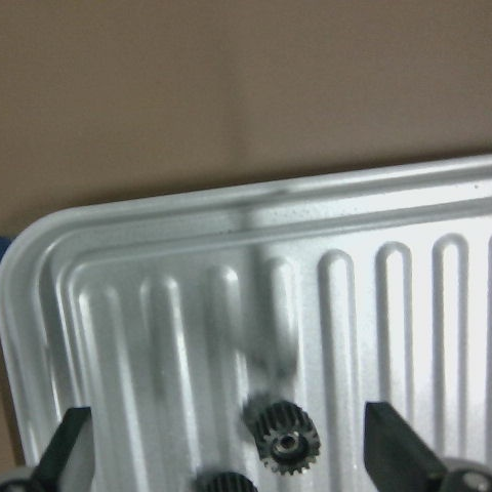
Query: Scanning the photo from its left edge to its right, does the centre come after or before the ribbed metal tray at 333,292?
Result: Before.
Query: From the viewpoint of someone looking out from the camera, is the ribbed metal tray at 333,292 on their left or right?
Result: Right.
